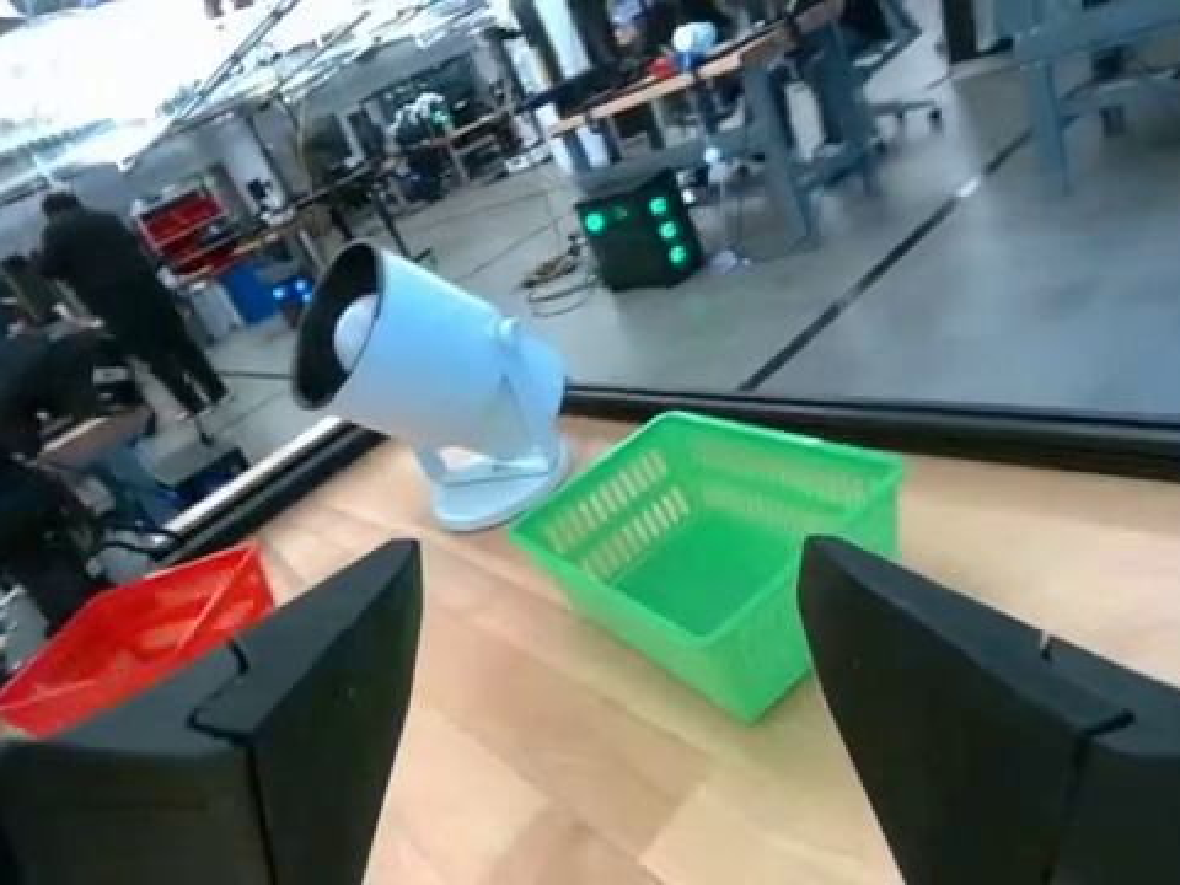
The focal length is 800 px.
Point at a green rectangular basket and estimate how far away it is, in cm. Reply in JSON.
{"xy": [709, 554], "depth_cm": 39.8}
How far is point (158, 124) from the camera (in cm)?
445.6
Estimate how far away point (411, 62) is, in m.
4.868
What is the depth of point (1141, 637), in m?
0.261
